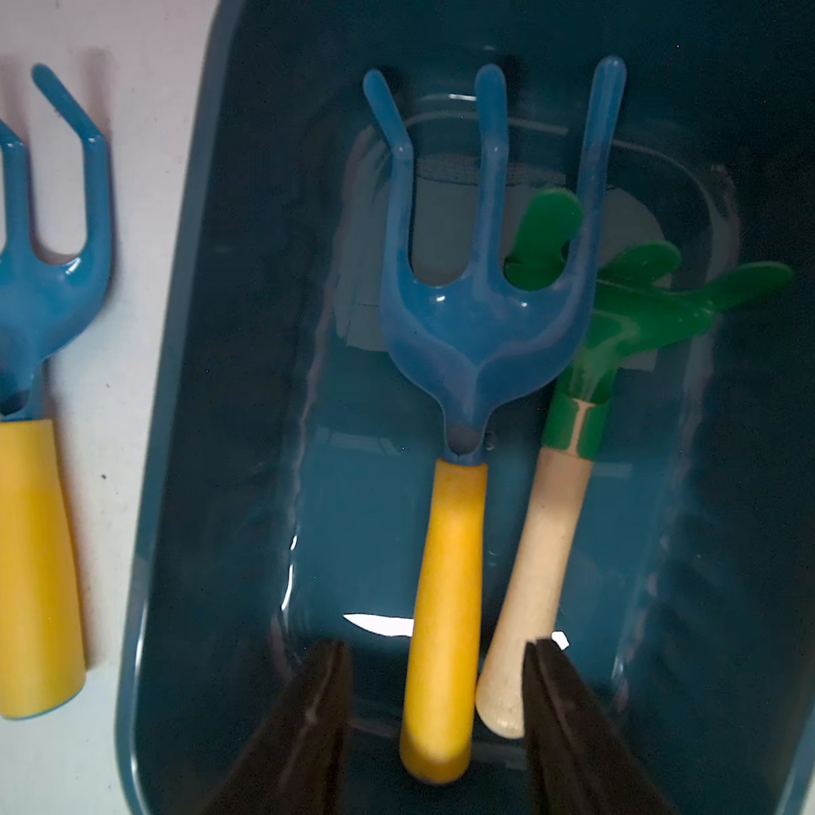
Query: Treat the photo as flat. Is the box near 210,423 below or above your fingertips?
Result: Above
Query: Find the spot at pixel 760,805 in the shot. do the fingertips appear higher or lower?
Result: Higher
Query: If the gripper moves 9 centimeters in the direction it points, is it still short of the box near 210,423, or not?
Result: No
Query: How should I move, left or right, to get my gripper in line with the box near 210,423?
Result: left
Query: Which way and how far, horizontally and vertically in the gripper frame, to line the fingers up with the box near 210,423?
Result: 6.7 centimeters to the left and 2.7 centimeters up
